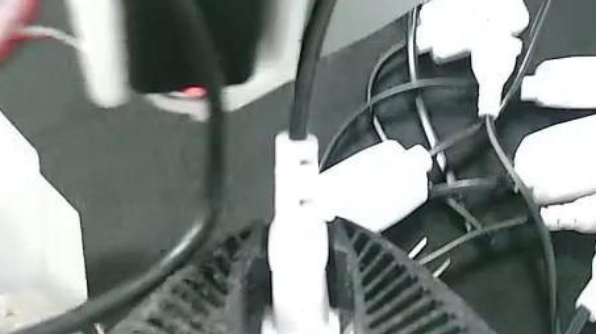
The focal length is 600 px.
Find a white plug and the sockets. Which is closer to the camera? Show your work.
White plug: at (301, 283), depth ≈ 11.6 cm
Sockets: at (579, 157), depth ≈ 25.9 cm
Comparison: 11.6 < 25.9
Closer: white plug
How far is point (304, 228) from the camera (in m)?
0.114
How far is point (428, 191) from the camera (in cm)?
26.0
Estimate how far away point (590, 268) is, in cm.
25.1
